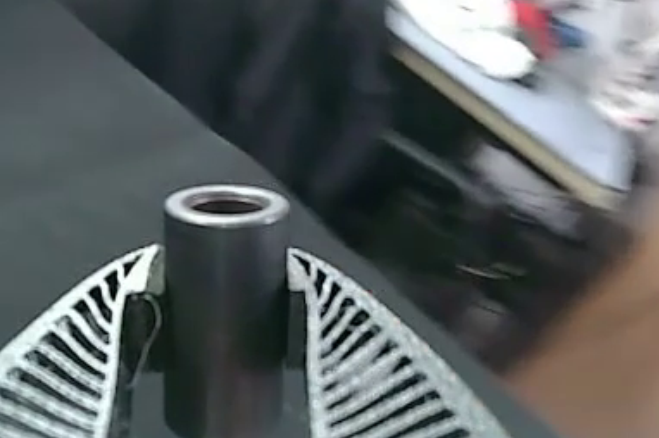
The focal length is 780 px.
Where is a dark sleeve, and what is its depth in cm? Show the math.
Position in the image: (223, 316)
Edges: (164, 314), (286, 318)
Span in pixels = √((286 - 164)² + (318 - 314)²) = 122 px
True span ≈ 2.0 cm
Depth = focal length · true span / span in pixels = 780 · 2.0 / 122 = 12.8 cm
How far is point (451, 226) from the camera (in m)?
1.376
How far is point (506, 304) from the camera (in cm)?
171.5
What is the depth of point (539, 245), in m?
1.656
